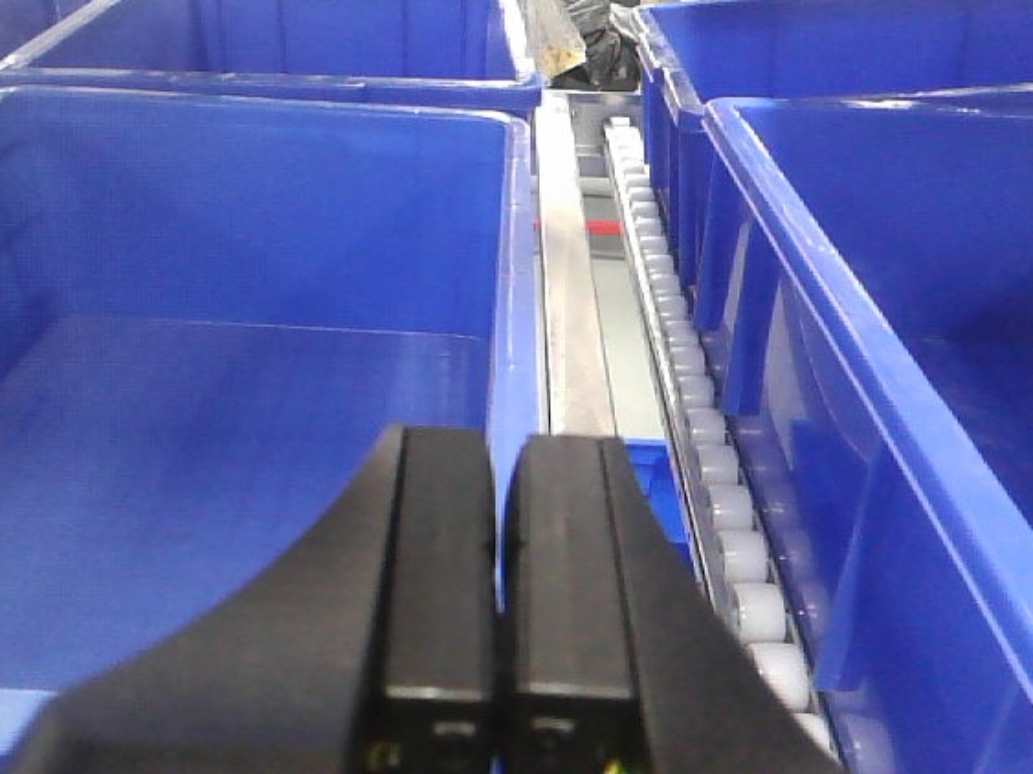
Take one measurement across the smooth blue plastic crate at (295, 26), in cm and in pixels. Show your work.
Actual span ≈ 35.6 cm
Opposite edges: (79, 13), (524, 40)
Span in the image = sqrt((524 - 79)^2 + (40 - 13)^2) = 446 px
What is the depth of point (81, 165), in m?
0.565
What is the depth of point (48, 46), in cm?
63.8
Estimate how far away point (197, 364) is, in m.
0.582
